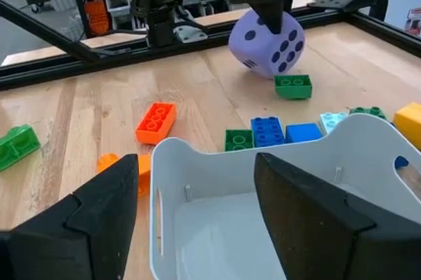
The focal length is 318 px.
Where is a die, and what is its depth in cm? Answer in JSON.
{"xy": [266, 42], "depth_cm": 42.2}
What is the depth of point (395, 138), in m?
0.241
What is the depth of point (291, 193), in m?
0.079
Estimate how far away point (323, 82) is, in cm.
45.9
